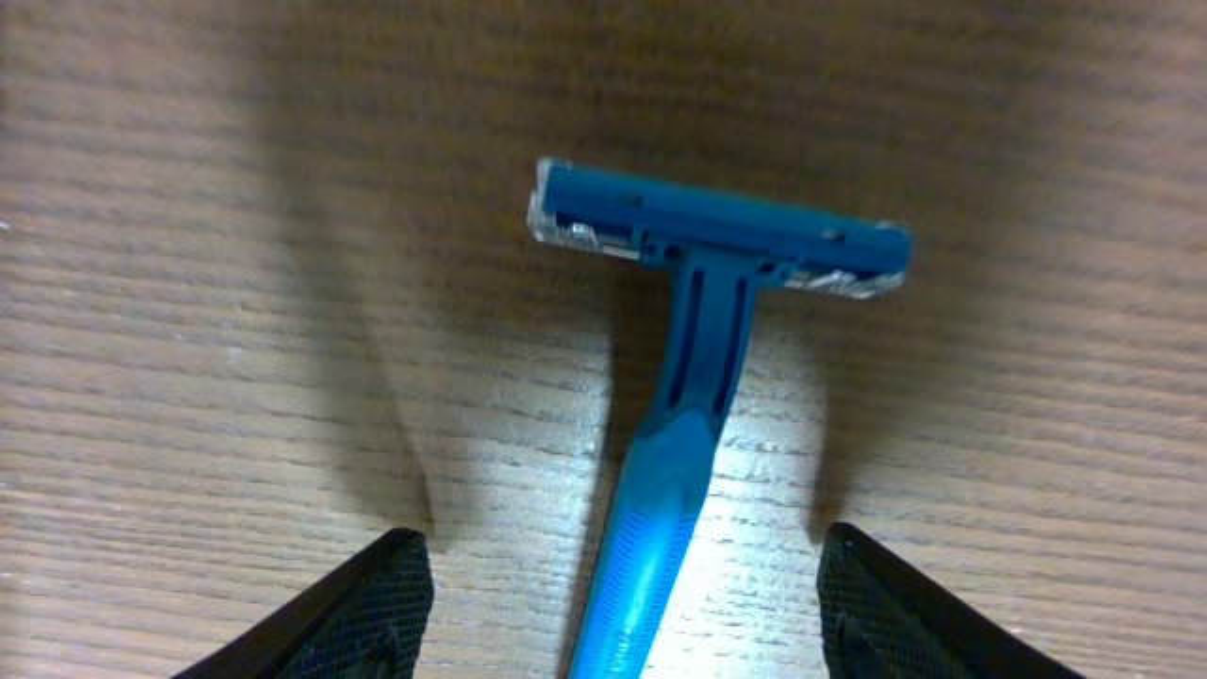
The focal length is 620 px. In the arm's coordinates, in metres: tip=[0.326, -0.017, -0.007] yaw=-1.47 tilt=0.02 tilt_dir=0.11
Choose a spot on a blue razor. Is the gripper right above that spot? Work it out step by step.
Blue razor: pixel (689, 408)
Spot straight below the gripper: (601, 557)
Error right in the picture ≈ 0.009 m
Error up in the picture ≈ 0.034 m
Picture right, in the arm's axes = (cos(yaw), sin(yaw)) = (cos(-1.47), sin(-1.47)) = (0.101, -0.995)
Picture up, in the arm's axes = (-sin(yaw), cos(yaw)) = (0.995, 0.101)
Move = error right * picture right + error up * picture up = 0.009 * (0.101, -0.995) + 0.034 * (0.995, 0.101) = (0.035, -0.006) m
Target = tip + move = (0.326, -0.017) + (0.035, -0.006) = (0.361, -0.023) m
Distance to move = sqrt(0.035^2 + (-0.006)^2) = 0.036 m
Lined up (within 0.02 m)? 0.036 >= 0.02, so no
